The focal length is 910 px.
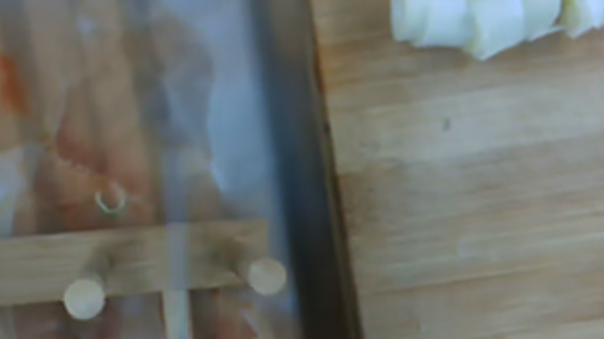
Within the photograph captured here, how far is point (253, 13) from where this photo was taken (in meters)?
0.311

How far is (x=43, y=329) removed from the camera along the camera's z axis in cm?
29.7

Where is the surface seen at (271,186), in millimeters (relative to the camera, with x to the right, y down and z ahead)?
(-10, 6, 312)

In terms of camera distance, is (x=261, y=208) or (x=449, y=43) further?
(x=261, y=208)

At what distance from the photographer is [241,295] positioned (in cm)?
31.1

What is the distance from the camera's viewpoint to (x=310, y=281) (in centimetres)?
31.4

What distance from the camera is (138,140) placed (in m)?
0.305

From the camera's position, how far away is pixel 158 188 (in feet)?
1.002

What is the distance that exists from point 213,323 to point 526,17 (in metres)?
0.139

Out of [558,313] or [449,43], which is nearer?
[449,43]

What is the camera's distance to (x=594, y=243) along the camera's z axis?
313mm

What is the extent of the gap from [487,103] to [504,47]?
0.85 inches

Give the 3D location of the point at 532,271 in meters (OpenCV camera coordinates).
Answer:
(0.075, 0.034, 0.309)

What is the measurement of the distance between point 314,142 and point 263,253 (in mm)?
42

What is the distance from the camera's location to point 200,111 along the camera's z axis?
0.308 metres

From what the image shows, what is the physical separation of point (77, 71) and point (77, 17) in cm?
1.8

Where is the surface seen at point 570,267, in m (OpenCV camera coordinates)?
(0.088, 0.033, 0.311)

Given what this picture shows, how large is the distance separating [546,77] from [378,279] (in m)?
0.084

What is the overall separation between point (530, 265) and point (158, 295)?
0.123 metres

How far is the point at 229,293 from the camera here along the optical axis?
12.20 inches
